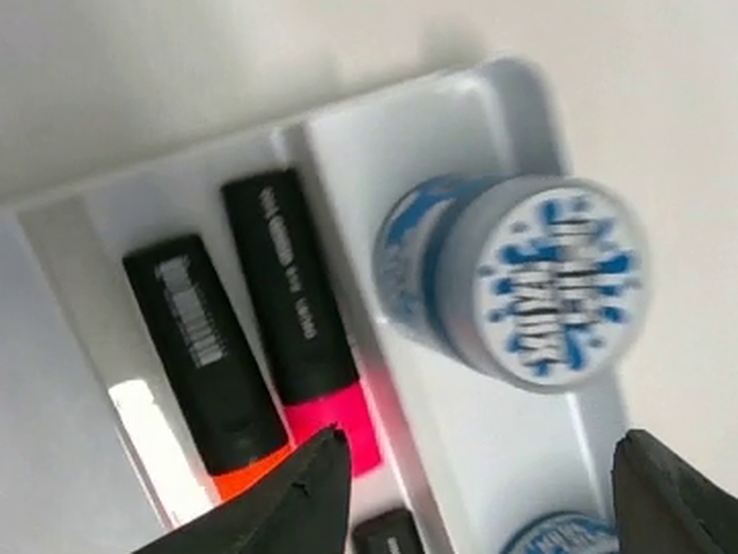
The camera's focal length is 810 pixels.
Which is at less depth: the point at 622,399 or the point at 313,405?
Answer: point at 313,405
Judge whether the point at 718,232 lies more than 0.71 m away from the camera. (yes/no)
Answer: no
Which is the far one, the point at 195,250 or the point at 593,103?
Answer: point at 593,103
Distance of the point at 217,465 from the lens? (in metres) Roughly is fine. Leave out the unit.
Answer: 0.26
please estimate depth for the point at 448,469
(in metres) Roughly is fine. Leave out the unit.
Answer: 0.30
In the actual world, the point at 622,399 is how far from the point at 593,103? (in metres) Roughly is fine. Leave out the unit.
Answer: 0.12
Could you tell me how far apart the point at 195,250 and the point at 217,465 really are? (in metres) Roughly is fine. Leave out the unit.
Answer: 0.07
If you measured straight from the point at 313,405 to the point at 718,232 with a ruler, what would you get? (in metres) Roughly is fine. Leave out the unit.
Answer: 0.20
